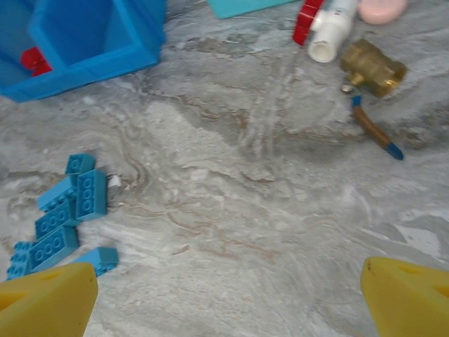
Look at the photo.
In which direction, leftward or rightward from the camera, would a sideways sweep of the blue brick located at (92, 184) bring it into contact with the brass fitting?
Rightward.

If you subtract the horizontal image position of the brass fitting from that of the blue lego located at (103, 258), measured from the left edge, is the result positive?
No.

Which way should the blue lego located at (103, 258) slide to get farther from the centre of the photo, right or left?
Left.

Pulling the blue brick located at (92, 184) toward the side edge of the photo it's farthest from: left or right?
Right.

